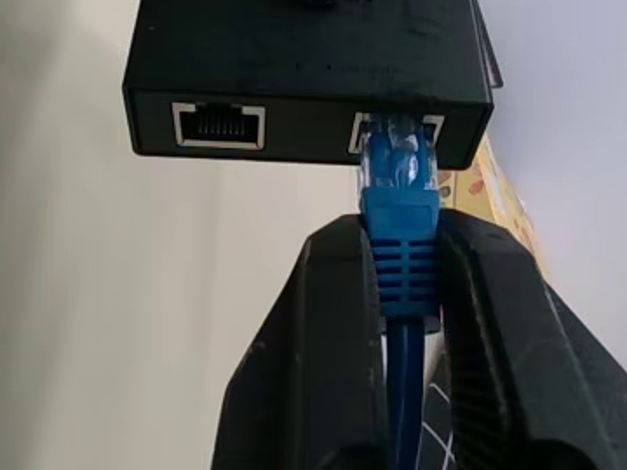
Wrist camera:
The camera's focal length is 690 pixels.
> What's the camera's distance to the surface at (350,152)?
Approx. 11.8cm.
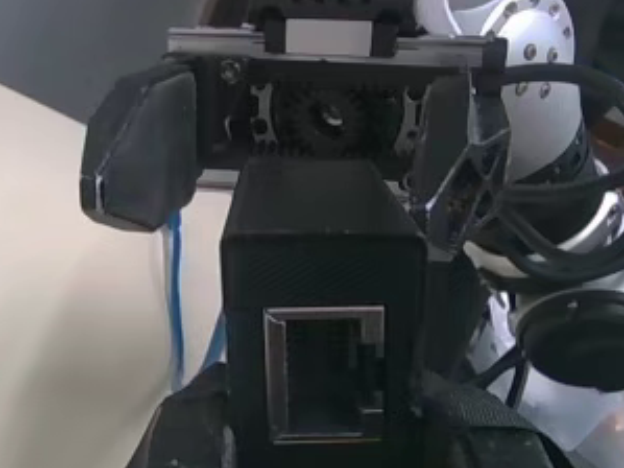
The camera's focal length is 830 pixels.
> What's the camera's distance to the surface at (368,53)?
Approx. 19.3cm.
